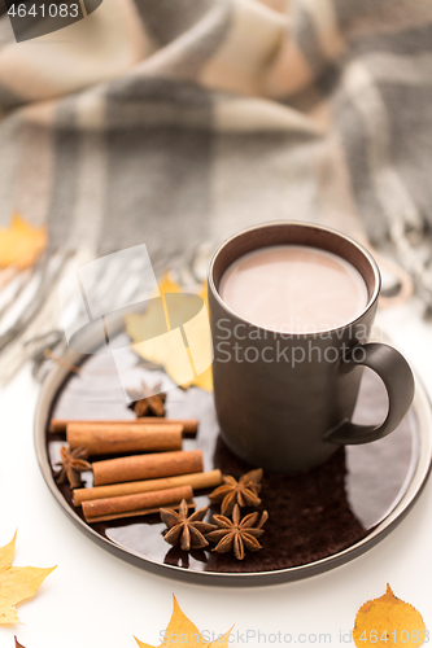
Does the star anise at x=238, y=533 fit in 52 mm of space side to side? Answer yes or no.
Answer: yes
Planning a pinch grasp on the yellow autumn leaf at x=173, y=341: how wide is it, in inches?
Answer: Around 2.3 in across.
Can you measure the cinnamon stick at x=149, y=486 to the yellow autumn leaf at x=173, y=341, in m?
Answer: It's about 0.082 m.
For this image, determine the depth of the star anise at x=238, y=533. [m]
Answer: Looks like 0.452 m.
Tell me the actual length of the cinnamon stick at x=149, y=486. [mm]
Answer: About 76 mm, I think.
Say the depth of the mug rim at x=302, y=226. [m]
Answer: I'd say 0.482 m.
